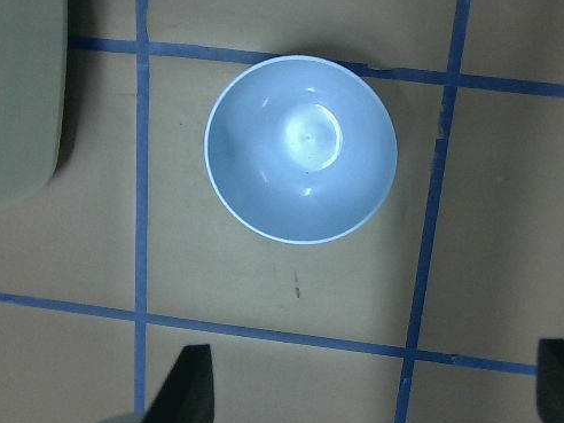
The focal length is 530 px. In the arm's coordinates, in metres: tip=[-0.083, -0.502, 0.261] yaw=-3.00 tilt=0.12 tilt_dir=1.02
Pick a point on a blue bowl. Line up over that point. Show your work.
Blue bowl: pixel (302, 149)
Where the gripper would land: (372, 176)
Offset right in the image ≈ -0.056 m
Offset up in the image ≈ 0.015 m
Image right, in the arm's axes = (cos(yaw), sin(yaw)) = (cos(-3.00), sin(-3.00)) = (-0.990, -0.141)
Image up, in the arm's axes = (-sin(yaw), cos(yaw)) = (0.141, -0.990)
Move = offset right × image right + offset up × image up = -0.056 × (-0.990, -0.141) + 0.015 × (0.141, -0.990) = (0.058, -0.007) m
New position = tip + move = (-0.083, -0.502) + (0.058, -0.007) = (-0.025, -0.509) m
Distance to move = √(0.058² + (-0.007)²) = 0.058 m
Lined up before the move (within 0.02 m)? 0.058 ≥ 0.02, so no
